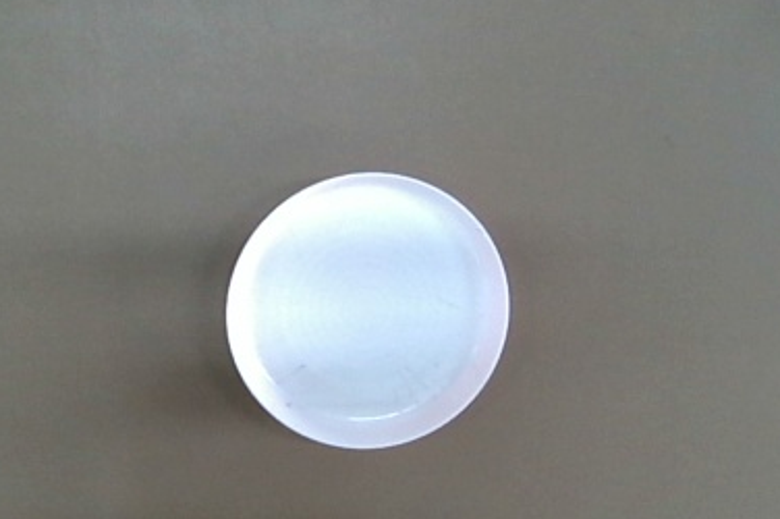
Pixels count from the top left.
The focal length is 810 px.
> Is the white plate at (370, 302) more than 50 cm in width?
Nope
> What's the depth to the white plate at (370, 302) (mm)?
539 mm
